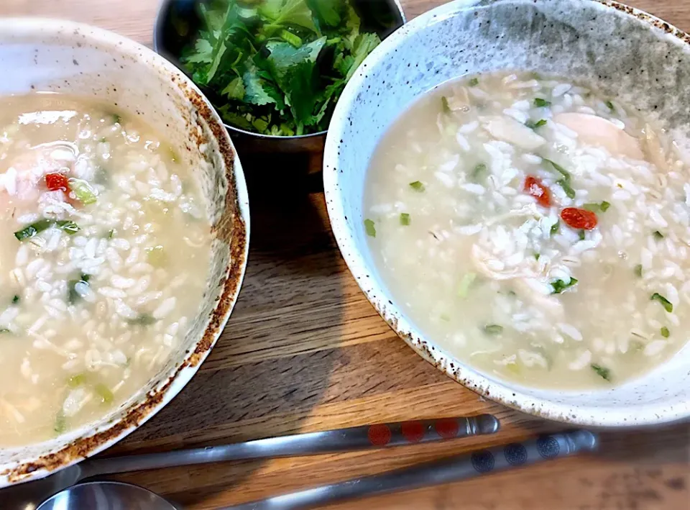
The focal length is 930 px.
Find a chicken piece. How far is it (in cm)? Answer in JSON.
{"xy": [601, 134], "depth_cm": 39.8}
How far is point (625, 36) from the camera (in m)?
0.395
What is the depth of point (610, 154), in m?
0.396
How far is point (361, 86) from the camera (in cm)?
36.5
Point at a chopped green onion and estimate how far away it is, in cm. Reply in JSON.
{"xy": [44, 226], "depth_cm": 35.4}
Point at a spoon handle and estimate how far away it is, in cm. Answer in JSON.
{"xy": [305, 443], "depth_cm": 35.9}
